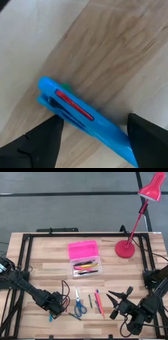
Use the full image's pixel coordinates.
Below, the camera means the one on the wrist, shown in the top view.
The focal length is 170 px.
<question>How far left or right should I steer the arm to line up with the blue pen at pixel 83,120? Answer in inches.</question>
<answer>0.3 inches left</answer>
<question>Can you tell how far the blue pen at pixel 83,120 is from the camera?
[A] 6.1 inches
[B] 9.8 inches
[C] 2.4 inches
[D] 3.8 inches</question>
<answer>[D]</answer>
